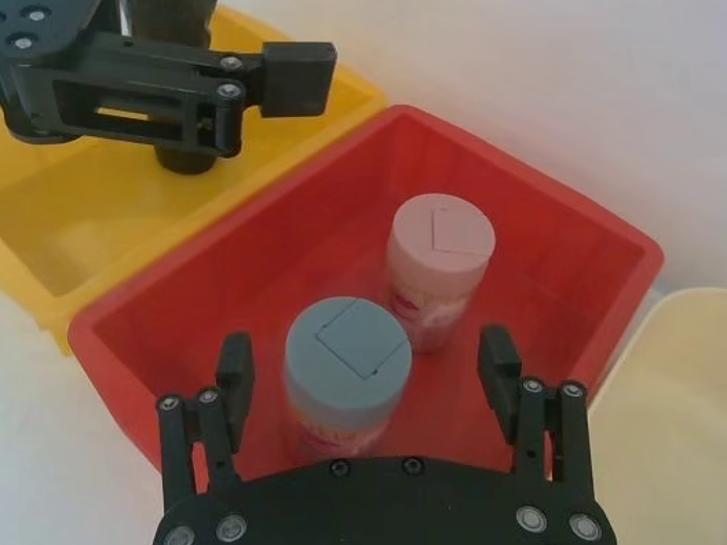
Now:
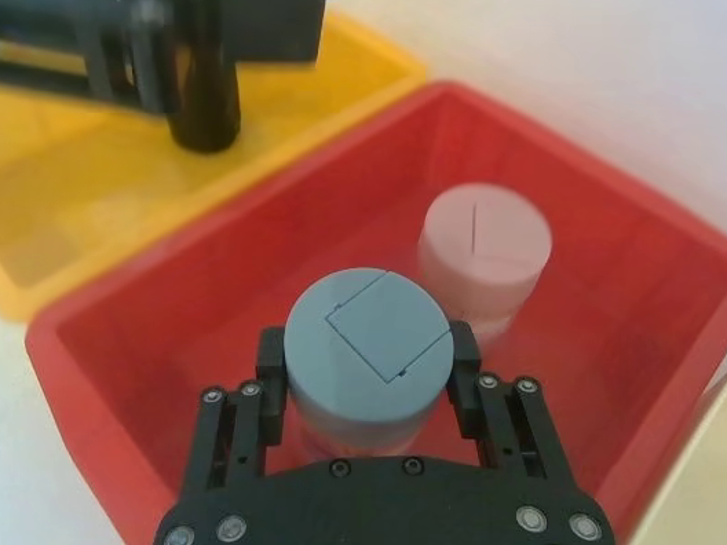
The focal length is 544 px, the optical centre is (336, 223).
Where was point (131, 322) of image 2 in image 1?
[148, 322]
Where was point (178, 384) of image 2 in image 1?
[186, 376]
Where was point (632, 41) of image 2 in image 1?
[552, 70]
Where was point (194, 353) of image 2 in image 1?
[198, 348]
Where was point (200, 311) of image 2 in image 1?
[202, 311]
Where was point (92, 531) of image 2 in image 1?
[125, 502]
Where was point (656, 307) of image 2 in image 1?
[582, 288]
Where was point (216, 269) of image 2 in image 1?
[216, 273]
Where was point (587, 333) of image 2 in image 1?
[528, 313]
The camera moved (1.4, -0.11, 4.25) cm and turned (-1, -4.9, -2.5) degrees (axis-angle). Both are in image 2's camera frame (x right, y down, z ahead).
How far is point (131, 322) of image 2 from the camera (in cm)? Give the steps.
Match in image 1: (148, 322)
Lens distortion: small
With the camera's turn undone = (148, 322) rotated by (1, 4.9, 2.5) degrees = (195, 303)
Disparity in x = 195 - 131 = 64 px
Pixels from centre = 195 - 336 = -141 px
Depth = (focal length × move right - pixels from centre × move ahead) / disparity = (544 × 1.4 - (-141) × 4.25) / 64 = (761.6 - (-599.25)) / 64 = 1360.85 / 64 = 21.3 cm
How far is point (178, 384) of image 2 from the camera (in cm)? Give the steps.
Match in image 1: (186, 376)
Lens distortion: small
With the camera's turn undone = (186, 376) rotated by (1, 4.9, 2.5) degrees = (229, 357)
Disparity in x = 229 - 178 = 51 px
Pixels from centre = 229 - 336 = -107 px
Depth = (focal length × move right - pixels from centre × move ahead) / disparity = (544 × 1.4 - (-107) × 4.25) / 51 = (761.6 - (-454.75)) / 51 = 1216.35 / 51 = 23.8 cm
